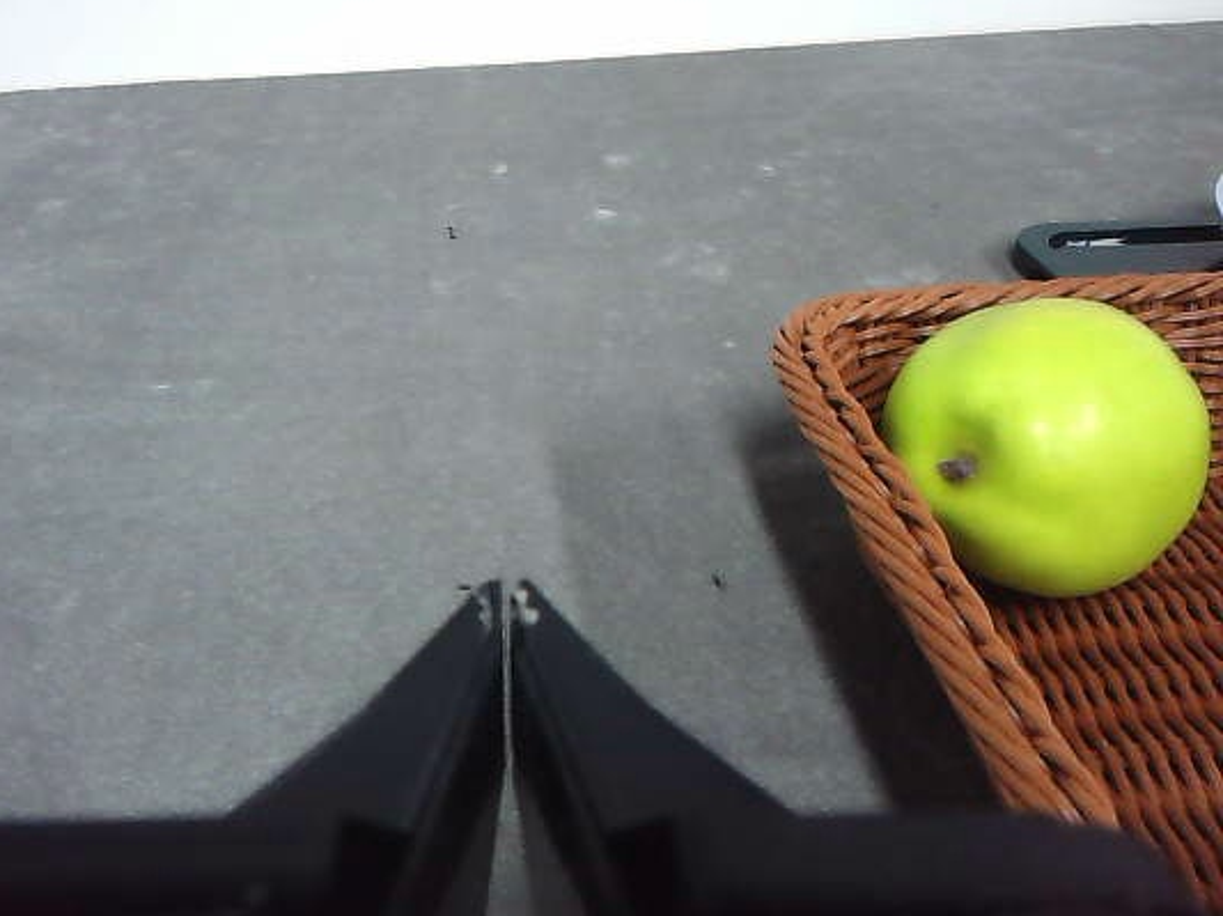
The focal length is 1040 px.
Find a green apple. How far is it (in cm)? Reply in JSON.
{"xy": [1054, 446], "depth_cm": 23.0}
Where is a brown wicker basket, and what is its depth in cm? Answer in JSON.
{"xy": [891, 494], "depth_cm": 22.7}
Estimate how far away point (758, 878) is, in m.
0.05
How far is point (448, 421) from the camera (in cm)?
36.6
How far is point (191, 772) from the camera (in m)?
0.25
